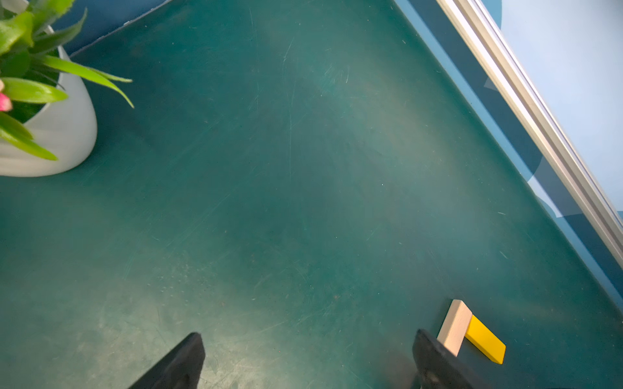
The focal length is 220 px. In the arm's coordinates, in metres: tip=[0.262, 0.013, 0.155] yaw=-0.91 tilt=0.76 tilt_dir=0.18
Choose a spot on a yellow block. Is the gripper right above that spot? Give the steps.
Yellow block: pixel (479, 335)
Where the gripper would land: (253, 279)
Error right in the picture ≈ 0.323 m
Error up in the picture ≈ -0.090 m
Picture right, in the arm's axes = (cos(yaw), sin(yaw)) = (cos(-0.91), sin(-0.91)) = (0.614, -0.790)
Picture up, in the arm's axes = (-sin(yaw), cos(yaw)) = (0.790, 0.614)
Move = error right × picture right + error up × picture up = 0.323 × (0.614, -0.790) + (-0.090) × (0.790, 0.614) = (0.127, -0.310) m
New position = tip + move = (0.262, 0.013) + (0.127, -0.310) = (0.389, -0.297) m
Distance to move = √(0.127² + (-0.310)²) = 0.335 m
Lined up (within 0.02 m)? 0.335 ≥ 0.02, so no
